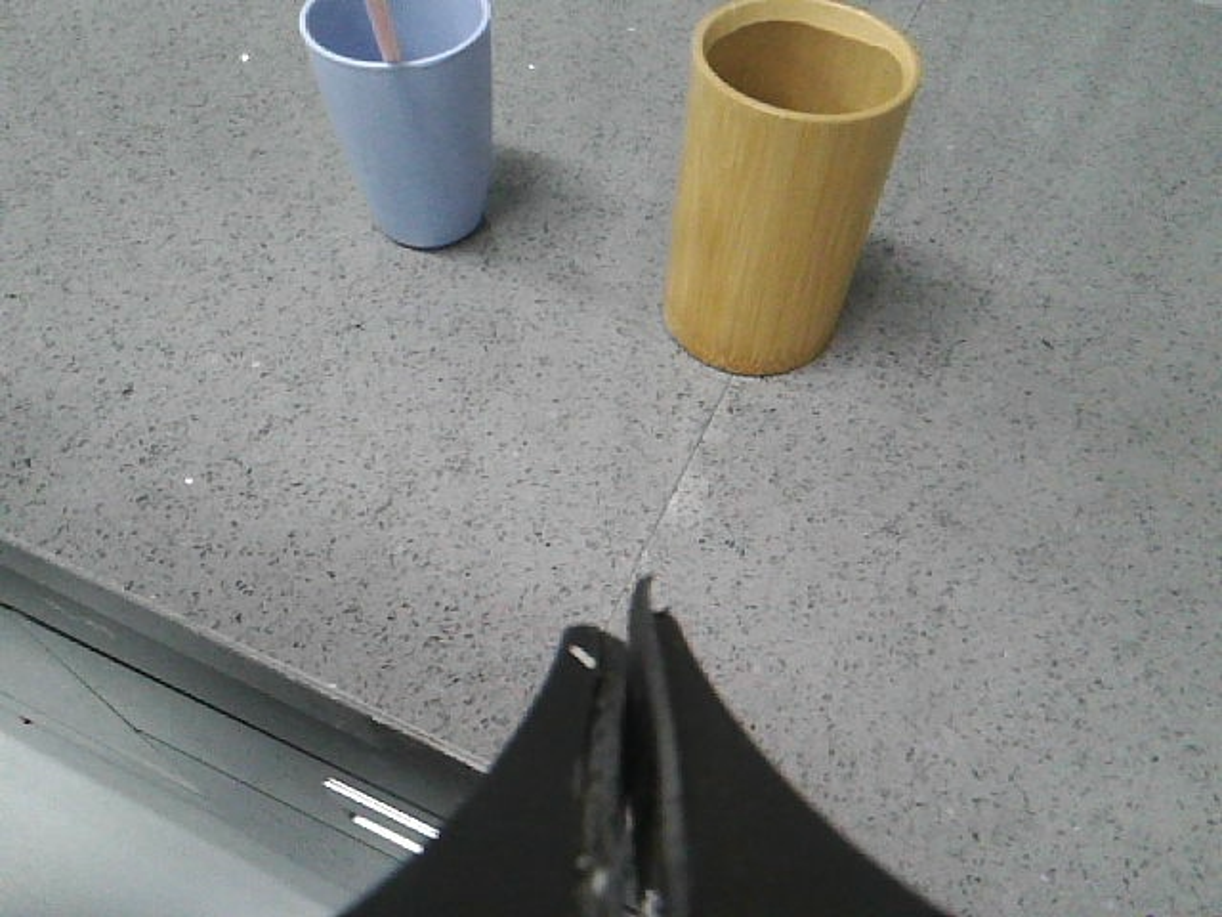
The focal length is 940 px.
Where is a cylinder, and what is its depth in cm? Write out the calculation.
Location: (804, 85)
Endpoints: (681, 175), (876, 197)
Apparent size = sqrt((876 - 681)^2 + (197 - 175)^2) = 196 px
Actual size ≈ 7.3 cm
Depth = focal length * actual size / apparent size = 940 * 7.3 / 196 = 35.0 cm
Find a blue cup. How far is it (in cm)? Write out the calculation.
Location: (413, 119)
Endpoints: (332, 124), (489, 122)
Apparent size = sqrt((489 - 332)^2 + (124 - 122)^2) = 157 px
Actual size ≈ 6.7 cm
Depth = focal length * actual size / apparent size = 940 * 6.7 / 157 = 40.1 cm
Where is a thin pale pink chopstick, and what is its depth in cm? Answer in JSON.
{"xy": [388, 52], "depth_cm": 36.3}
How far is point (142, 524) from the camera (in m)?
0.364
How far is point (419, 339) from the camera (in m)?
0.427
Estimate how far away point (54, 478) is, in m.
0.377
